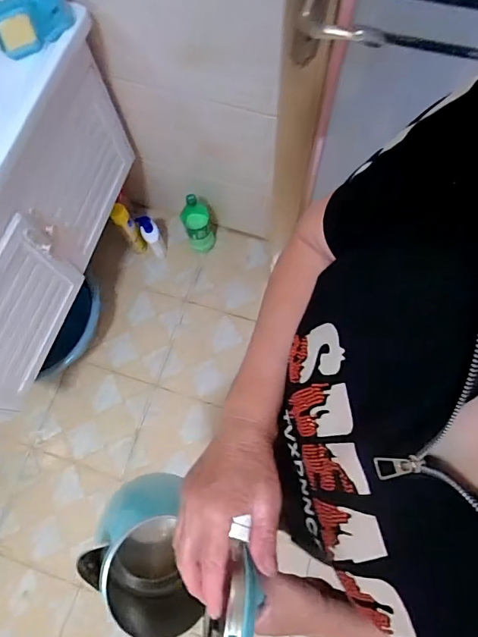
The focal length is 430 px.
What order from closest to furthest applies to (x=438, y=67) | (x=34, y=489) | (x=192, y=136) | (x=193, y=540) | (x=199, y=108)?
(x=193, y=540) → (x=438, y=67) → (x=199, y=108) → (x=192, y=136) → (x=34, y=489)

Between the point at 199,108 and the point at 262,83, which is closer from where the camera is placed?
the point at 262,83

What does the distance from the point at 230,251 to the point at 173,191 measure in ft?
0.951

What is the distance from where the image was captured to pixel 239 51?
861mm

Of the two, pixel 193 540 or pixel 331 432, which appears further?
pixel 193 540

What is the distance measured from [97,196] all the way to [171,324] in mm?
495

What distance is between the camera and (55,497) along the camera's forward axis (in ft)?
4.454

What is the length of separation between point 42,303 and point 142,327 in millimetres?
505

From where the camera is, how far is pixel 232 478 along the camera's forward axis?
0.345 m

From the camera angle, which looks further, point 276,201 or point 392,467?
point 276,201

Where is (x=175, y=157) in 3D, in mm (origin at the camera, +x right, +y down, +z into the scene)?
(-185, -472, 1258)

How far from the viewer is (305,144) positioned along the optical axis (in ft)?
4.065

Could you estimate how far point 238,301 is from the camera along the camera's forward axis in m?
1.505

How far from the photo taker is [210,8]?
761 millimetres

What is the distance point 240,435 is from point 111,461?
116.0cm

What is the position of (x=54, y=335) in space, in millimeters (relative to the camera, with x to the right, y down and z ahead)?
(-456, 42, 1061)

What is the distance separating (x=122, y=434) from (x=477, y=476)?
4.328 ft

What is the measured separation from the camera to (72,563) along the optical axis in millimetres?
1274

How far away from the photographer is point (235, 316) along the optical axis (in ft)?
4.845

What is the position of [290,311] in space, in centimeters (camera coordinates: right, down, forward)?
(4.9, -0.7, 40.9)

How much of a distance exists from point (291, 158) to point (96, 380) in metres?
0.954

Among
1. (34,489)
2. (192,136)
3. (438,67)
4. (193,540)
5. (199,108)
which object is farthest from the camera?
(34,489)

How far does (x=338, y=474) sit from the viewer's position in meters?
0.299
